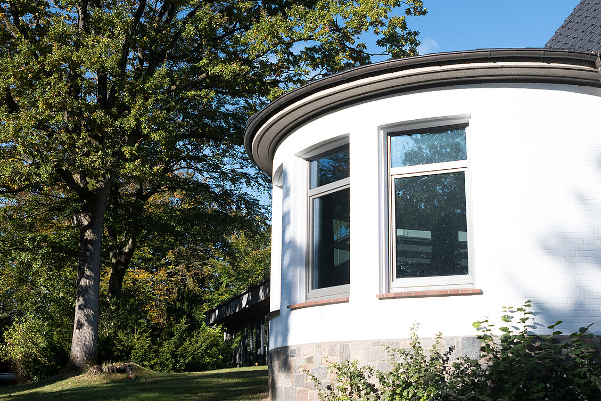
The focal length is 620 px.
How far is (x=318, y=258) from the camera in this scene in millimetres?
7931

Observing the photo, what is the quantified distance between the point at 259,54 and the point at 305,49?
1177 millimetres

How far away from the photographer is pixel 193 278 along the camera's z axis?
22.2 meters

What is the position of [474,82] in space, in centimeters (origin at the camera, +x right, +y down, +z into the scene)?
(191, -130, 680)

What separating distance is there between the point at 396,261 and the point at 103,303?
540 inches

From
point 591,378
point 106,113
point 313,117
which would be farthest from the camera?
point 106,113

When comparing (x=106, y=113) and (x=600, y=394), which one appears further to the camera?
(x=106, y=113)

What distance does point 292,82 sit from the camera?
53.9 feet

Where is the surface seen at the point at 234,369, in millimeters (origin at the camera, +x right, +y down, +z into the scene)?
(-1702, 4368, 15866)

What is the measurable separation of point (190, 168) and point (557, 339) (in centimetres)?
1416

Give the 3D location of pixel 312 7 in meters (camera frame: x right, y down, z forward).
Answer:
(0.34, -5.33, 17.11)

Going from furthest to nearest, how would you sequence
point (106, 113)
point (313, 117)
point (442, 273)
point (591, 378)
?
point (106, 113) → point (313, 117) → point (442, 273) → point (591, 378)

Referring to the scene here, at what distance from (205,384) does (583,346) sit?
738 centimetres

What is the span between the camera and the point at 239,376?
43.1 ft

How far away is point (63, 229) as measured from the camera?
19749 mm

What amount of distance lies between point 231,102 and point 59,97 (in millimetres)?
5498

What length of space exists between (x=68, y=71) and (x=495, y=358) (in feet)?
42.5

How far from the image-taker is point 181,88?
16390 mm

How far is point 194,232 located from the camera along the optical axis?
1854 centimetres

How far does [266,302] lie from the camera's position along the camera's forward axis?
18.1 meters

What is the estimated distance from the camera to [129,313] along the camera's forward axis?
57.5 feet

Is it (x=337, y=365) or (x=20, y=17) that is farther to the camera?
(x=20, y=17)
